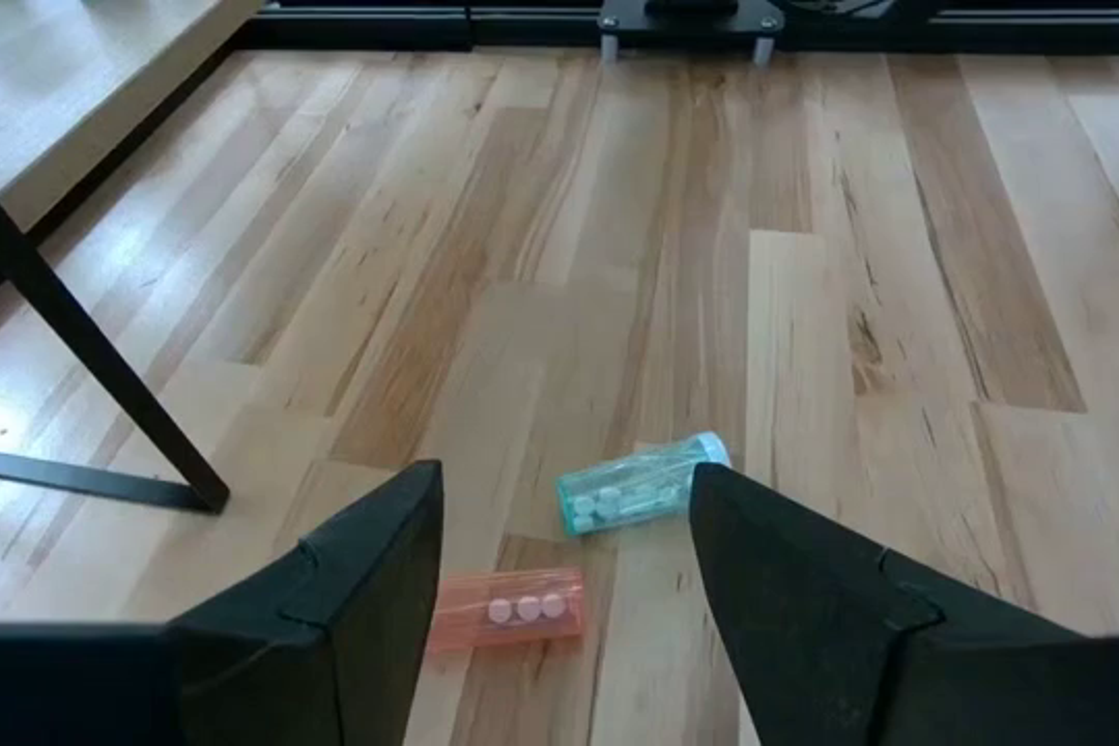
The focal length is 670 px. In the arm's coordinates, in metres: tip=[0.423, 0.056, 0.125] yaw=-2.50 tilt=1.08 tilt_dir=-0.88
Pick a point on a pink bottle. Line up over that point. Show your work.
Pink bottle: at (498, 608)
Spot straight below the gripper: (593, 725)
Gap right in the image ≈ -0.030 m
Gap up in the image ≈ 0.035 m
Image right, in the arm's axes = (cos(yaw), sin(yaw)) = (cos(-2.50), sin(-2.50)) = (-0.801, -0.598)
Image up, in the arm's axes = (-sin(yaw), cos(yaw)) = (0.598, -0.801)
Move = gap right × image right + gap up × image up = -0.030 × (-0.801, -0.598) + 0.035 × (0.598, -0.801) = (0.045, -0.010) m
Goal = tip + move = (0.423, 0.056) + (0.045, -0.010) = (0.468, 0.046) m
Length of the move = √(0.045² + (-0.010)²) = 0.046 m
Lined up before moving (within 0.02 m)? 0.046 ≥ 0.02, so no
